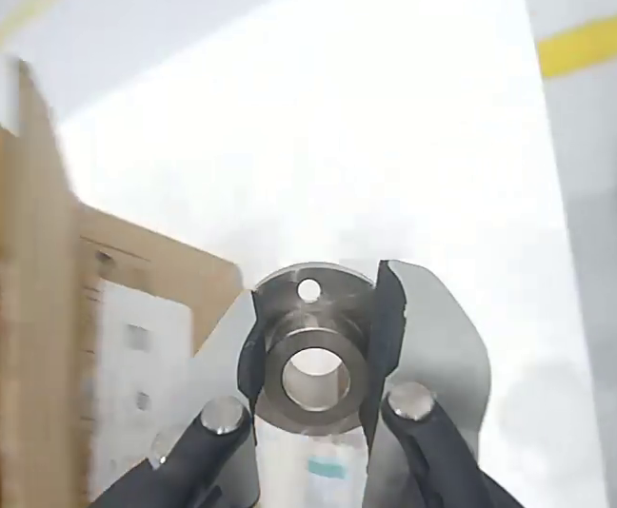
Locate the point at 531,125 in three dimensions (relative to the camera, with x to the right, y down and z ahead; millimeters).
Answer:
(150, -87, 311)

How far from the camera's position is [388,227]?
348 millimetres

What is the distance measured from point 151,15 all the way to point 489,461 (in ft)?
6.487

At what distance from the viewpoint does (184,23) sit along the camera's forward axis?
5.521 feet

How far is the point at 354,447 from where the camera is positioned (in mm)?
314

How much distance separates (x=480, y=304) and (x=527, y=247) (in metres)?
0.047

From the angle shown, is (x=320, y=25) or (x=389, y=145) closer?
(x=389, y=145)

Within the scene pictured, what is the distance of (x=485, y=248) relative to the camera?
30.5 centimetres

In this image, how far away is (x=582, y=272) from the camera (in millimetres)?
827

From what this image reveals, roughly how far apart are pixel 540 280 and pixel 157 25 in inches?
73.06

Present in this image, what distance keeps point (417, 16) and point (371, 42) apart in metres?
0.042

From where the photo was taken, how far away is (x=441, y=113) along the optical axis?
350mm

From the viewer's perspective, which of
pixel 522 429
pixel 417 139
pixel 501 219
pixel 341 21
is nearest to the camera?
pixel 522 429

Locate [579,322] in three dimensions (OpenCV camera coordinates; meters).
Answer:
(0.160, 0.040, 0.261)

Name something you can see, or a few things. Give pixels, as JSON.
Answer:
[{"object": "metal ring", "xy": [309, 379]}]

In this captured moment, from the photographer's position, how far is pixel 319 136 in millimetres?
408

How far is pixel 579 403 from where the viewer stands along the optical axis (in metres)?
0.247

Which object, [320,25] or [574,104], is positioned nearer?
[320,25]
